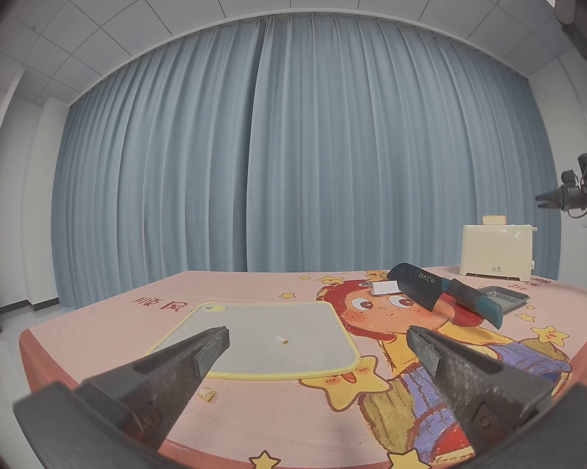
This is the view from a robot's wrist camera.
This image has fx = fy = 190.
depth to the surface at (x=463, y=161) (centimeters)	100.5
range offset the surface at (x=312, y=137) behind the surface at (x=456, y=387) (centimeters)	106.1
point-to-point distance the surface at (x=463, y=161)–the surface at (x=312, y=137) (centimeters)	112.7
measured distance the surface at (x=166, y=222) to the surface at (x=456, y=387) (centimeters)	154.5
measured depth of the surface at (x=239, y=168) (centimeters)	114.3
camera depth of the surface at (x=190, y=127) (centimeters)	116.9
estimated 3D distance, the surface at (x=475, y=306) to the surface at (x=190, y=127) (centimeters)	165.5
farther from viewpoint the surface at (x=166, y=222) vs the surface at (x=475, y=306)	surface at (x=166, y=222)
